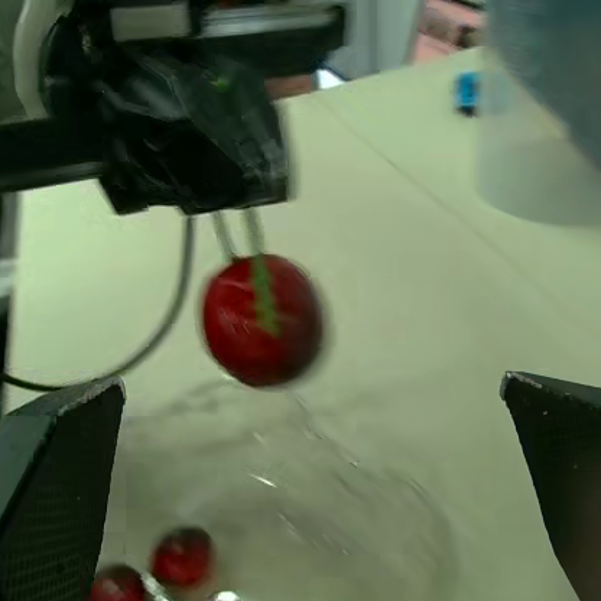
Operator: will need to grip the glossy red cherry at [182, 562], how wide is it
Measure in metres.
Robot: around 0.029 metres
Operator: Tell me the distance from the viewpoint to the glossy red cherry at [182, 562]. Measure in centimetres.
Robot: around 26.6 centimetres
